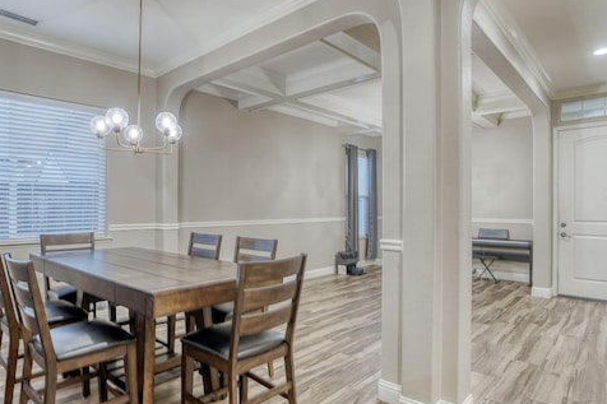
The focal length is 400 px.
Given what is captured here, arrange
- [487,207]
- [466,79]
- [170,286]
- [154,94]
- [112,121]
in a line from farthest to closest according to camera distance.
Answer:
1. [487,207]
2. [154,94]
3. [112,121]
4. [466,79]
5. [170,286]

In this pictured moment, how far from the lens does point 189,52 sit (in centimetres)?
389

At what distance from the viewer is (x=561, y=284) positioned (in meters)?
5.45

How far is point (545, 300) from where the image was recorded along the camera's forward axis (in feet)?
17.2

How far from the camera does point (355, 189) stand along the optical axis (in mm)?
7257

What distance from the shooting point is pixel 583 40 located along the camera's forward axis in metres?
3.77

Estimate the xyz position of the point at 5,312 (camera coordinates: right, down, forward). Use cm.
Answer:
(-157, 58, 200)

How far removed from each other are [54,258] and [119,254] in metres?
0.45

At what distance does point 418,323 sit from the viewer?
219cm

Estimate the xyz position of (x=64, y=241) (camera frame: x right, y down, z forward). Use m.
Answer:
(-2.00, 0.33, 3.22)

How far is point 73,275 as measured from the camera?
2.27 m

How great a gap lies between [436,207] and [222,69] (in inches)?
94.2

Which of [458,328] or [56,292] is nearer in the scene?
[458,328]

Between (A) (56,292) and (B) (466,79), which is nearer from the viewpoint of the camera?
(B) (466,79)

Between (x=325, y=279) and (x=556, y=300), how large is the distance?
3.07 meters

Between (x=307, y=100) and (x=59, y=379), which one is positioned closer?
(x=59, y=379)

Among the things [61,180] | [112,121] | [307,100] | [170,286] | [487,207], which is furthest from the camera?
[487,207]

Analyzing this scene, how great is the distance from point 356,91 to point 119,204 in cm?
335

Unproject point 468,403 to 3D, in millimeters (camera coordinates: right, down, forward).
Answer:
(914, 1122, 2264)

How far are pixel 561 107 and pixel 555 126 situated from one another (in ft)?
0.84

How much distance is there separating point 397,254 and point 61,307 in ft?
7.07

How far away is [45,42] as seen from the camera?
3.51 metres

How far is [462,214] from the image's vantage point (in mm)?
2192
